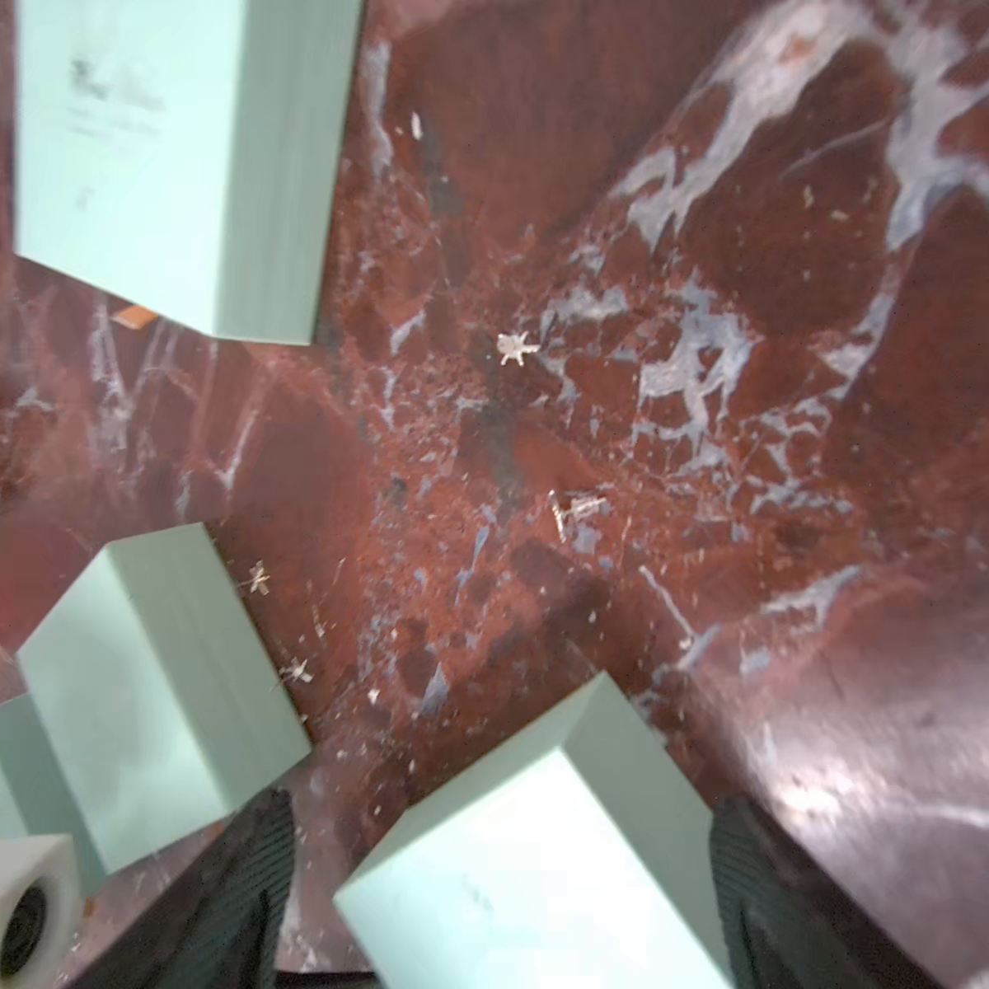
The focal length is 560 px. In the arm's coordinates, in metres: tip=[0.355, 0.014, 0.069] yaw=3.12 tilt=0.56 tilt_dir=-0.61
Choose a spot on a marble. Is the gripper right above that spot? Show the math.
Marble: at (879, 475)
Spot straight below the gripper: (578, 706)
Offset right in the picture ≈ 0.056 m
Offset up in the picture ≈ 0.052 m
Picture right, in the arm's axes = (cos(yaw), sin(yaw)) = (cos(3.12), sin(3.12)) = (-1.000, 0.022)
Picture up, in the arm's axes = (-sin(yaw), cos(yaw)) = (-0.022, -1.000)
Move = offset right × picture right + offset up × picture up = 0.056 × (-1.000, 0.022) + 0.052 × (-0.022, -1.000) = (-0.057, -0.051) m
New position = tip + move = (0.355, 0.014) + (-0.057, -0.051) = (0.298, -0.037) m
Length of the move = √((-0.057)² + (-0.051)²) = 0.076 m
Lined up (within 0.02 m)? 0.076 ≥ 0.02, so no
